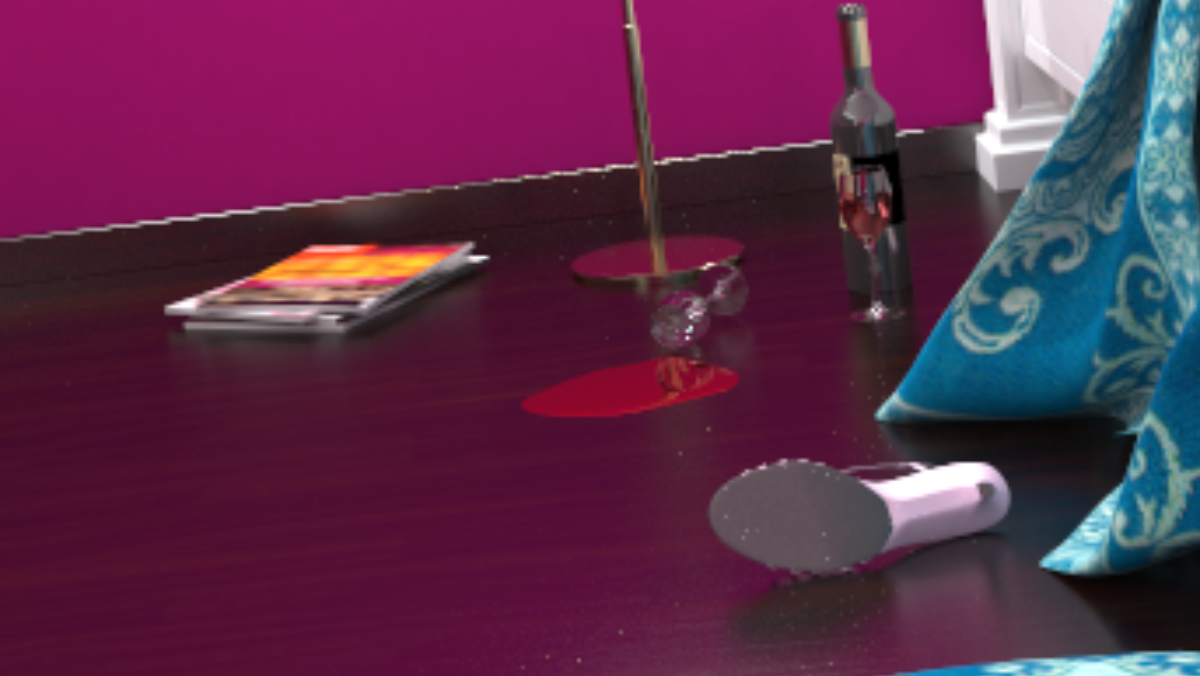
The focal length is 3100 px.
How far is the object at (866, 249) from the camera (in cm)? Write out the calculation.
Edge pixels: (863, 162), (884, 321)
Real span: about 16.6 cm
Span in the image = sqrt((884 - 863)^2 + (321 - 162)^2) = 160 px
Distance from the camera = focal length * real span / span in the image = 3100 * 16.6 / 160 = 321.6 cm
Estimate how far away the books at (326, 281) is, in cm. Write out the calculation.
Edge pixels: (168, 313), (484, 261)
Real span: about 37.8 cm
Span in the image = sqrt((484 - 168)^2 + (313 - 261)^2) = 320 px
Distance from the camera = focal length * real span / span in the image = 3100 * 37.8 / 320 = 366.2 cm
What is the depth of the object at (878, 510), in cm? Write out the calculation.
Edge pixels: (709, 513), (1006, 513)
Real span: about 23.6 cm
Span in the image = 1006 - 709 = 297 px
Distance from the camera = focal length * real span / span in the image = 3100 * 23.6 / 297 = 246.3 cm
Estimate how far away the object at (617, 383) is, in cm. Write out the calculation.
Edge pixels: (525, 409), (731, 370)
Real span: about 20.7 cm
Span in the image = sqrt((731 - 525)^2 + (409 - 370)^2) = 210 px
Distance from the camera = focal length * real span / span in the image = 3100 * 20.7 / 210 = 305.6 cm
